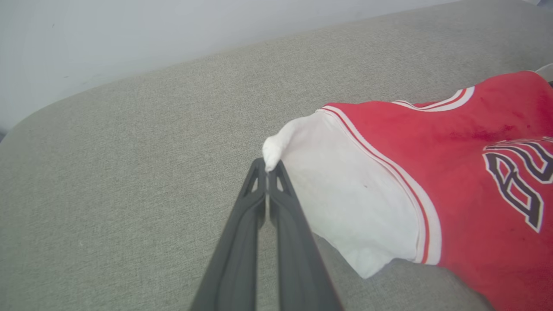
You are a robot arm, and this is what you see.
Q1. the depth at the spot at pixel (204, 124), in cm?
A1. 25.9 cm

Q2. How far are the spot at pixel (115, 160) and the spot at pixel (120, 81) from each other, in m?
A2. 0.181 m

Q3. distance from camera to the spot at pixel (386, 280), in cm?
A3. 16.9 cm

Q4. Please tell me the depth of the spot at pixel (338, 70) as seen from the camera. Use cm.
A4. 29.6 cm

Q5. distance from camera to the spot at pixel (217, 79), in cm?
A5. 30.9 cm

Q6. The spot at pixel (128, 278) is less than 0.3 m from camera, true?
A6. yep

